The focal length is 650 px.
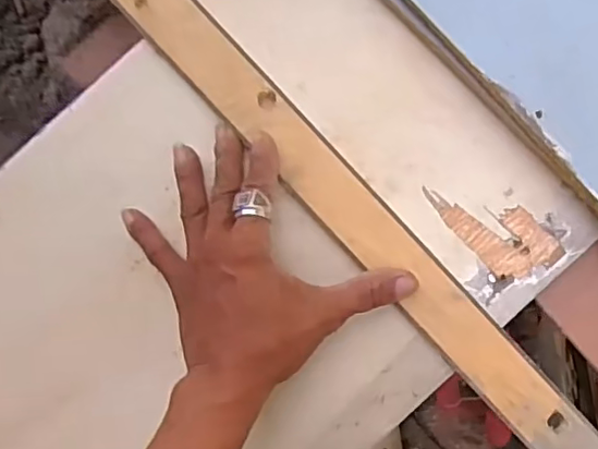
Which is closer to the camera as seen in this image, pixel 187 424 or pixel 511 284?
pixel 187 424

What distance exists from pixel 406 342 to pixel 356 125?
14.7 centimetres

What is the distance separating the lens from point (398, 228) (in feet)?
1.374

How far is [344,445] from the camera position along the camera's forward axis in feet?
1.386

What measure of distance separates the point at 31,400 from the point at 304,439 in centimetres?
19.8

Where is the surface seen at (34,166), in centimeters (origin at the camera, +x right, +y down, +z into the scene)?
(-16.8, -3.5, 48.4)

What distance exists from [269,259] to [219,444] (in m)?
0.106

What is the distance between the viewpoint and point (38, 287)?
0.500 m

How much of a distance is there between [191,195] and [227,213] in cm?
4.3

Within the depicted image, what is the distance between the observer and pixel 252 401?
365 mm

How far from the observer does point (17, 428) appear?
0.483 metres

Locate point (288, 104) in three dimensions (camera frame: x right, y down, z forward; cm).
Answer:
(-0.3, -7.6, 44.4)

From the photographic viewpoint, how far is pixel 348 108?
17.56 inches

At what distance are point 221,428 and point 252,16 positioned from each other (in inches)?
10.41

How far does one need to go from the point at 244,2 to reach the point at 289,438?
285 millimetres

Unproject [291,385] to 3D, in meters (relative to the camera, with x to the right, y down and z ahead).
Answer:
(-0.003, 0.105, 0.423)

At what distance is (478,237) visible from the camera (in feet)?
1.386

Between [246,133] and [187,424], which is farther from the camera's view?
[246,133]

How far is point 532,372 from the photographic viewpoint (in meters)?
0.393

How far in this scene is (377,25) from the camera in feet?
1.490
